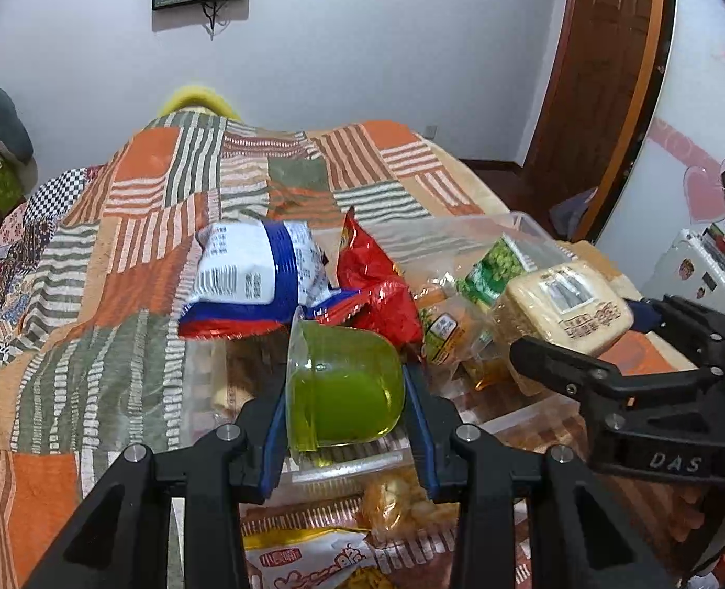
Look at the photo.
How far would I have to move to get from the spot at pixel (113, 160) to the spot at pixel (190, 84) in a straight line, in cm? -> 85.7 cm
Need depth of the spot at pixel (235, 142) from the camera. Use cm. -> 60.3 cm
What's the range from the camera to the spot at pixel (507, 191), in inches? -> 72.2 in
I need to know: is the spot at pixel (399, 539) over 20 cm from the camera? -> No
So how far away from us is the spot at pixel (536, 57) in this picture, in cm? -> 146.0 cm
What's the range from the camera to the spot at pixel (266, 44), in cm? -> 102.5 cm
